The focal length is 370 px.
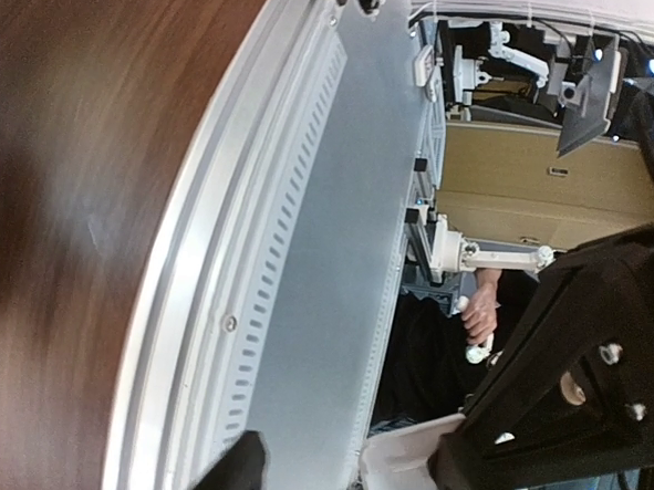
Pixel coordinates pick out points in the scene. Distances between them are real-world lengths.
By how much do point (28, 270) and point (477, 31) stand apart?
1.258 metres

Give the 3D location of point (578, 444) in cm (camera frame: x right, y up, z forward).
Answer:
(7.4, -5.9, 8.2)

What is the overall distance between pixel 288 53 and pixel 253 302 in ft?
0.618

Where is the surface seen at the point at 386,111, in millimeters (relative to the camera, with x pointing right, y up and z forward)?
(83, 189, 500)

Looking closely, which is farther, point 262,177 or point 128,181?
point 262,177

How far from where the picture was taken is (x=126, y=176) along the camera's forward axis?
0.153 meters

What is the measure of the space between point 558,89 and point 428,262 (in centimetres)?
51.1

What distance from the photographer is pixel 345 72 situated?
35.8 centimetres

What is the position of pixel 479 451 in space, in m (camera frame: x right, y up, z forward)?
(0.043, -0.059, 0.089)

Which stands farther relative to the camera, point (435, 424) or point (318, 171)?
point (318, 171)

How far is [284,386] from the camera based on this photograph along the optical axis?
1.037 ft

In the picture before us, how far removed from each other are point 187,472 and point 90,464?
79mm

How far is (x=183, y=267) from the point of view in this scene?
0.638 feet

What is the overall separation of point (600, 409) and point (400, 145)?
544mm

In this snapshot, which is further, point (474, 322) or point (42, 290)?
point (474, 322)

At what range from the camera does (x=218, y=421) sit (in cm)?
22.7

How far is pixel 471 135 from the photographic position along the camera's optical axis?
268.6cm

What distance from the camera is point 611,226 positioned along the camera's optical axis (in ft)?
6.939

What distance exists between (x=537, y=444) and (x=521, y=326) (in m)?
0.039

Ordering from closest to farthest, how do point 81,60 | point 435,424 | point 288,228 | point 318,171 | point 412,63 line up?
point 435,424, point 81,60, point 288,228, point 318,171, point 412,63

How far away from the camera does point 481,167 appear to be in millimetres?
2578

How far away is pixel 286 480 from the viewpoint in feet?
1.092

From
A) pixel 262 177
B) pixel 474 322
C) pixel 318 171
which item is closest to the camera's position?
pixel 262 177
